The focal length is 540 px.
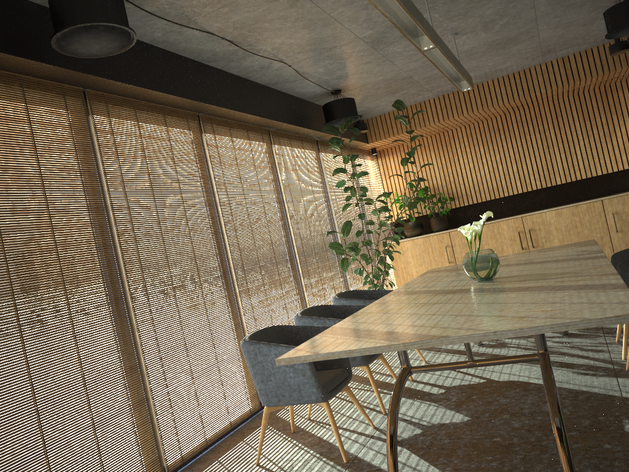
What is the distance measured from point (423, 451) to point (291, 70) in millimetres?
4264

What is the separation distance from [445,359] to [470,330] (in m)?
3.37

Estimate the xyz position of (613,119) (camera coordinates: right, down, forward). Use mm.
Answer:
(4964, -1930, 9030)

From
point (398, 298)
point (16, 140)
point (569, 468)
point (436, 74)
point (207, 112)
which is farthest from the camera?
point (436, 74)

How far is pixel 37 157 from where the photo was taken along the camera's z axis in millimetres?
3698

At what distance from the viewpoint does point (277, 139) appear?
7026 mm

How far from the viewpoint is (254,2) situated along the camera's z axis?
14.2ft

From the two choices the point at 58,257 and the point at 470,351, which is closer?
the point at 470,351

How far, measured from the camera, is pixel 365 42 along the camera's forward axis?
227 inches

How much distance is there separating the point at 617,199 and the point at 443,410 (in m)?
5.96

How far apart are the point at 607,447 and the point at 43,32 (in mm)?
4393

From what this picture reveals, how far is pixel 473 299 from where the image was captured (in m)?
3.60

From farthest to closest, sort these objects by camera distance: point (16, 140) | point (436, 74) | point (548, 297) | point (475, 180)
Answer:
point (475, 180) > point (436, 74) > point (16, 140) > point (548, 297)

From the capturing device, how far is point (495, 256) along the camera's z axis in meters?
4.36

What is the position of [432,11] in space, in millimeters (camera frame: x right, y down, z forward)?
(1154, -2196, 5343)

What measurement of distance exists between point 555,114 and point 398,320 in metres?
7.65

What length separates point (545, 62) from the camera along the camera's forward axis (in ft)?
27.4

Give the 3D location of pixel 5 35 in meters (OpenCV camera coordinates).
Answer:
(-1.92, -1.25, 3.39)

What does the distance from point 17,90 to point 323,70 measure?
11.7 feet

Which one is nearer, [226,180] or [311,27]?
[311,27]

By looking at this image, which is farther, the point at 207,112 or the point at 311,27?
the point at 207,112

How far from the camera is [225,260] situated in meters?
5.42

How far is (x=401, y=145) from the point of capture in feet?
34.6
